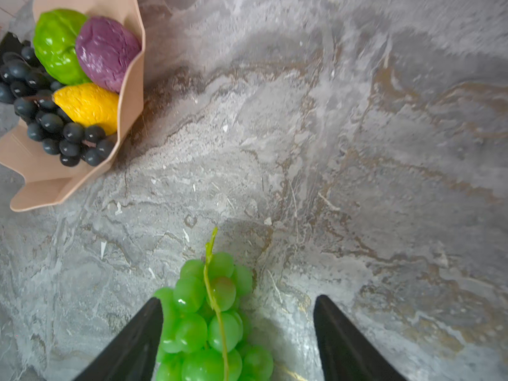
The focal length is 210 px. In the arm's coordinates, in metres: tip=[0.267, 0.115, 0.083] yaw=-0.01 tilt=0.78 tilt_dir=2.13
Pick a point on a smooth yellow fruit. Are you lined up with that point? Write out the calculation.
Smooth yellow fruit: pixel (88, 102)
Where the gripper would land if lowered straight down: (279, 275)
Offset right in the image ≈ -0.172 m
Offset up in the image ≈ 0.148 m
Image right, in the arm's axes = (cos(yaw), sin(yaw)) = (cos(-0.01), sin(-0.01)) = (1.000, -0.010)
Image up, in the arm's axes = (-sin(yaw), cos(yaw)) = (0.010, 1.000)
Move = offset right · image right + offset up · image up = -0.172 · (1.000, -0.010) + 0.148 · (0.010, 1.000) = (-0.171, 0.150) m
Target = tip + move = (0.267, 0.115) + (-0.171, 0.150) = (0.096, 0.265) m
Length of the move = √((-0.171)² + 0.150²) = 0.227 m
Lined up (within 0.02 m)? 0.227 ≥ 0.02, so no
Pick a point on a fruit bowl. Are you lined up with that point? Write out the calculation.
Fruit bowl: pixel (52, 180)
Where the gripper would land if lowered straight down: (279, 275)
Offset right in the image ≈ -0.250 m
Offset up in the image ≈ 0.084 m
Image right, in the arm's axes = (cos(yaw), sin(yaw)) = (cos(-0.01), sin(-0.01)) = (1.000, -0.010)
Image up, in the arm's axes = (-sin(yaw), cos(yaw)) = (0.010, 1.000)
Move = offset right · image right + offset up · image up = -0.250 · (1.000, -0.010) + 0.084 · (0.010, 1.000) = (-0.249, 0.087) m
Target = tip + move = (0.267, 0.115) + (-0.249, 0.087) = (0.018, 0.202) m
Length of the move = √((-0.249)² + 0.087²) = 0.264 m
Lined up (within 0.02 m)? 0.264 ≥ 0.02, so no
